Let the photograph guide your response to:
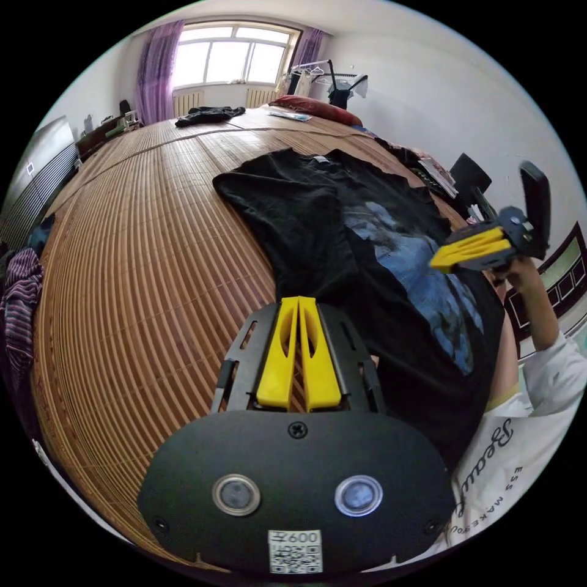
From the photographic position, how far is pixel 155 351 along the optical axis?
1.060ft

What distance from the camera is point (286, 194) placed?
0.676 m

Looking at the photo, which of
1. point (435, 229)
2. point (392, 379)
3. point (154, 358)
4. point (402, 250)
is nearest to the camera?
point (154, 358)

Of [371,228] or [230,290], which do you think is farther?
[371,228]

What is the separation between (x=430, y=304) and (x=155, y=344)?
945mm

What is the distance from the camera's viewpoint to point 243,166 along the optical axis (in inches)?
27.16

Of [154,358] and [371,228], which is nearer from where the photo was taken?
[154,358]

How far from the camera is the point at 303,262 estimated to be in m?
0.534

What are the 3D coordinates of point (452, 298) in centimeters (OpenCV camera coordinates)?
(80.5, -0.4, 67.6)

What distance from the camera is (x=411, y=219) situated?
923 millimetres

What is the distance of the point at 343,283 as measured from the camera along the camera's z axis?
524 millimetres

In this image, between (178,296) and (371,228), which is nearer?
(178,296)

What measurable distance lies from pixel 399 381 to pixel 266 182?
0.934 m

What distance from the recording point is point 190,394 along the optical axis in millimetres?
311

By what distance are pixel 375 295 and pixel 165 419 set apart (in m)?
0.697

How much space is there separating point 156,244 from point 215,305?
1.057 ft

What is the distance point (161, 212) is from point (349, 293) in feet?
2.518

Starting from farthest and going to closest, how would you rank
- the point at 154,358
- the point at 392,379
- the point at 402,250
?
the point at 402,250
the point at 392,379
the point at 154,358

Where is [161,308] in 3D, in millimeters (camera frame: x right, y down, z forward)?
(-359, 23, 371)

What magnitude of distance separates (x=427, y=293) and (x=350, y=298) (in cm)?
40.5

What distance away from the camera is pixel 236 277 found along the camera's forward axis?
0.466 m

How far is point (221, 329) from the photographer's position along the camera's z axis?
396mm

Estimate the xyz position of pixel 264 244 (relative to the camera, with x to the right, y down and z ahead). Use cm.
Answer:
(-10.6, -18.0, 53.9)
